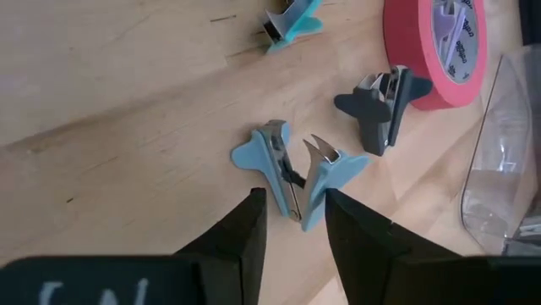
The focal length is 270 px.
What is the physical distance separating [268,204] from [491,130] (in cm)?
31.7

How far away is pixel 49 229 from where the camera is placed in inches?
3.59

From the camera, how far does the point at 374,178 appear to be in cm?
19.3

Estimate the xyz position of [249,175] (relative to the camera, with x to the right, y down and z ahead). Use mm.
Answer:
(-11, 10, 135)

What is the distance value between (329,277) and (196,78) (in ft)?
0.456

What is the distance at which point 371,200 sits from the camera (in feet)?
0.628

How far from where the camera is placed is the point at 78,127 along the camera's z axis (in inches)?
3.72

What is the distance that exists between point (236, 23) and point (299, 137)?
0.066m

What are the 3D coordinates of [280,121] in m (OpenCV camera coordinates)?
(0.004, -0.017, 0.138)

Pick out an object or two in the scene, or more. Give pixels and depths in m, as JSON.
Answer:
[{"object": "red-pink tape roll", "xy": [439, 42], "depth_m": 0.205}, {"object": "table", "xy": [111, 127], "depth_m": 0.100}, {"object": "dark remover", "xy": [377, 107], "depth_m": 0.153}, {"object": "light-blue remover", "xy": [291, 169], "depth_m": 0.132}]

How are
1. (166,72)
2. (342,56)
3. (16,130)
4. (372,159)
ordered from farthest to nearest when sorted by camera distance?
(372,159) → (342,56) → (166,72) → (16,130)

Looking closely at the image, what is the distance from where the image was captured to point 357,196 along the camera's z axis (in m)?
0.182

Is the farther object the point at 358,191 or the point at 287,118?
the point at 358,191

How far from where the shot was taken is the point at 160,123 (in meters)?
0.110

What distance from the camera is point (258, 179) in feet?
0.451

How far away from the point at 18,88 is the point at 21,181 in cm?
2.9

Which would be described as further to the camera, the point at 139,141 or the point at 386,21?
the point at 386,21

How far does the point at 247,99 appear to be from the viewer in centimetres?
13.2
